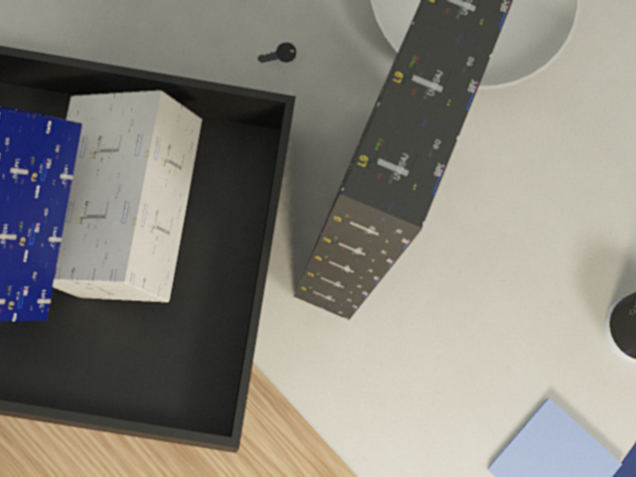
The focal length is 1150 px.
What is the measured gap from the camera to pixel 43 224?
2.965 feet

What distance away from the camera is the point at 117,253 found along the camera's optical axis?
2.976ft

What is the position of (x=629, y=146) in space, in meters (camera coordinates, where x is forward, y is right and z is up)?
(1.083, 0.291, 0.086)

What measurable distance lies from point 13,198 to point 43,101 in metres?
0.183

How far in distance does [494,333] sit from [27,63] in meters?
0.471

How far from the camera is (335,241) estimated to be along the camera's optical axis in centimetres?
79.3

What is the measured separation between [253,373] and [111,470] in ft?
0.478

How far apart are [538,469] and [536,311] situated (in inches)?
5.50

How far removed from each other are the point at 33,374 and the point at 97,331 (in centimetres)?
6.5

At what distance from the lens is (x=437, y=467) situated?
99.5 cm

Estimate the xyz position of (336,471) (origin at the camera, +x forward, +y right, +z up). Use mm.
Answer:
(984, 16, -199)

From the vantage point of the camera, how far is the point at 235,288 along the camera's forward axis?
3.310 feet

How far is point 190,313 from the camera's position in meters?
1.000

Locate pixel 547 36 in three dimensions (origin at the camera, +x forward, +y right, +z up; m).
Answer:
(1.073, 0.212, 0.187)

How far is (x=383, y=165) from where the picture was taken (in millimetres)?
699

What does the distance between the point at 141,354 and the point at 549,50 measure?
460mm

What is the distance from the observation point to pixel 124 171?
92.8cm

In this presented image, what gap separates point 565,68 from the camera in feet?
3.594
